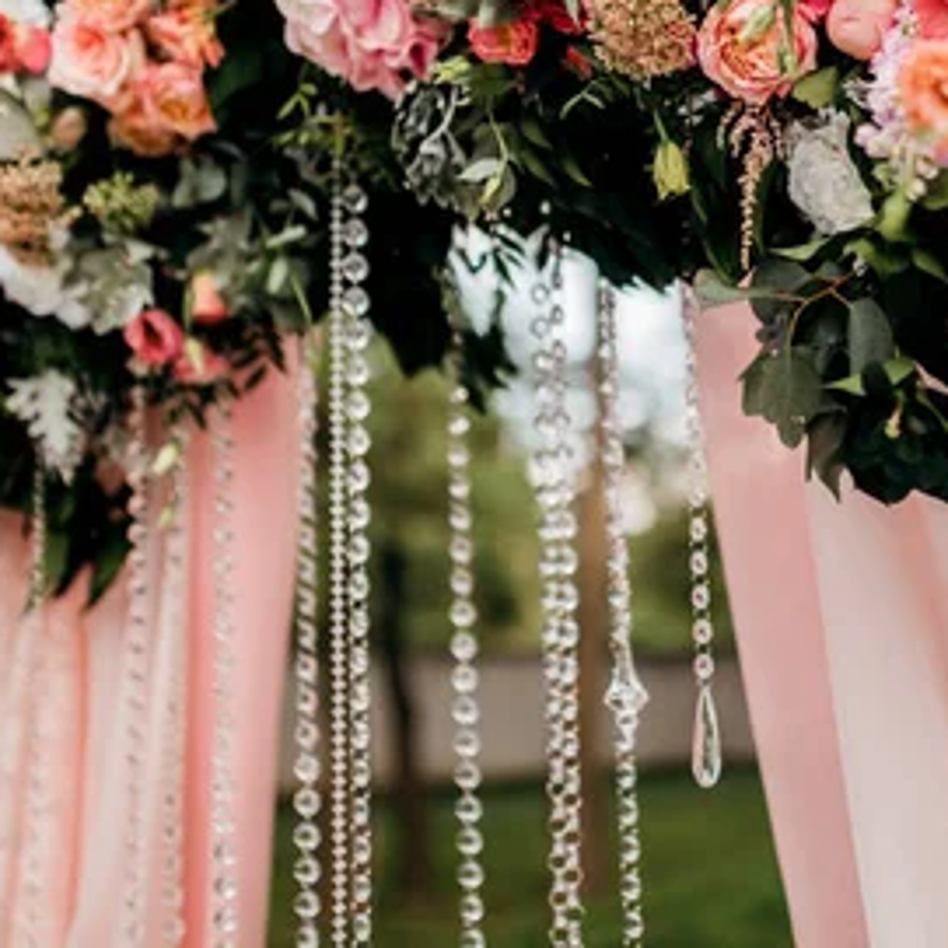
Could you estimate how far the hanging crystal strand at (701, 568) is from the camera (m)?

Looks like 1.68 meters.

